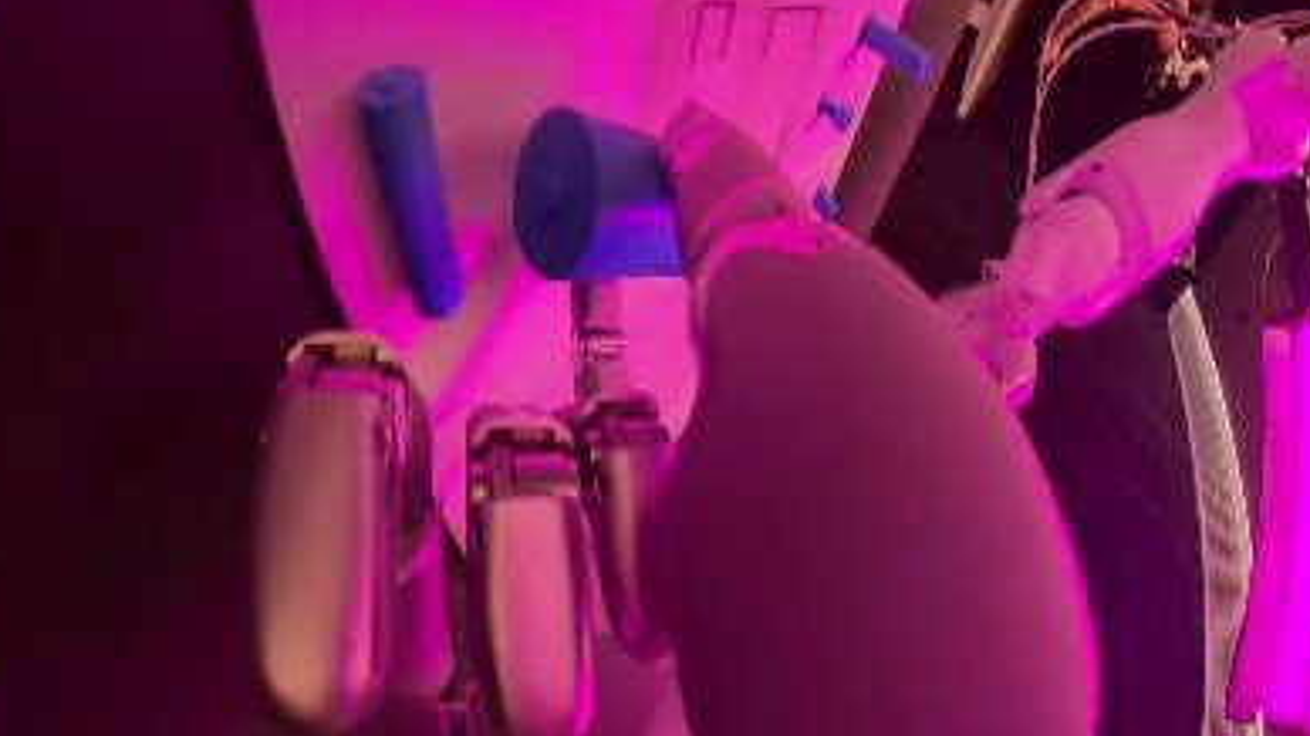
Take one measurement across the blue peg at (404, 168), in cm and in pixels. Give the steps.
Real span: about 4.7 cm
Opposite edges: (387, 68), (429, 314)
Span in pixels = sqrt((429 - 387)^2 + (314 - 68)^2) = 250 px
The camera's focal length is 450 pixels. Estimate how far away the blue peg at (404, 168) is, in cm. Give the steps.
Distance = focal length * real span / span in pixels = 450 * 4.7 / 250 = 8.5 cm
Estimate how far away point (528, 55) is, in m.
0.101
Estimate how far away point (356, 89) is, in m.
0.070
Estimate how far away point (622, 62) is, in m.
0.127
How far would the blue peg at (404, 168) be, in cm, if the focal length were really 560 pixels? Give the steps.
Distance = focal length * real span / span in pixels = 560 * 4.7 / 250 = 10.5 cm
